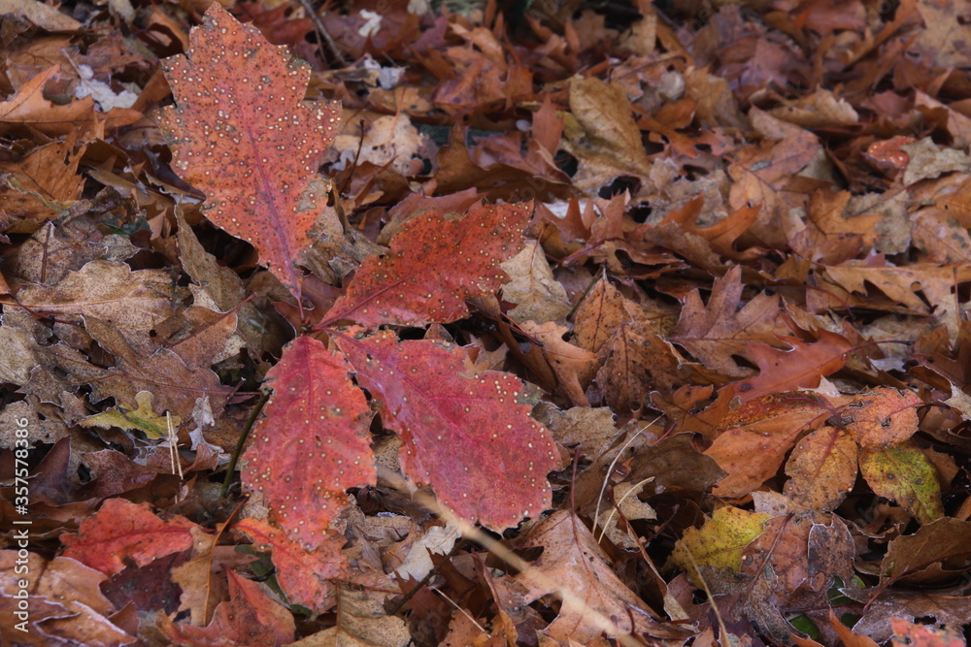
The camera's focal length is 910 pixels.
[INFO] the red oak leaf at pixel (458,428) real-world length: 0.125 m
[INFO] more distant of the brown dry leaf at pixel (108,300) / the red oak leaf at pixel (458,428): The brown dry leaf
[INFO] spatial distance the red oak leaf at pixel (458,428) to the brown dry leaf at pixel (108,300): 0.241 m
[INFO] required jaw opening for the thin stick at pixel (242,442): 0.004 m
[INFO] the red oak leaf at pixel (458,428) breadth: 0.066 m
